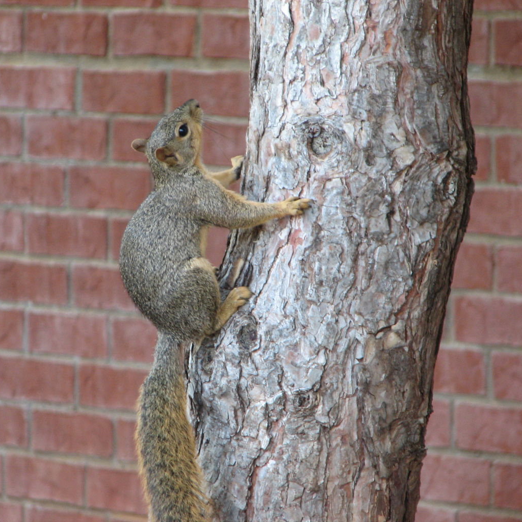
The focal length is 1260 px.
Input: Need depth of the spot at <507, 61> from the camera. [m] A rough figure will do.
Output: ~2.8 metres.
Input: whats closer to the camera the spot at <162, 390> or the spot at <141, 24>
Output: The spot at <162, 390>.
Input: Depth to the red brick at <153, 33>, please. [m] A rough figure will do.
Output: ~3.0 metres.
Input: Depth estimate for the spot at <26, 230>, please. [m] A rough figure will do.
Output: ~3.2 metres.
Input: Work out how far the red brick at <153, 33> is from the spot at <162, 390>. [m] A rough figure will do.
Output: ~1.0 metres.
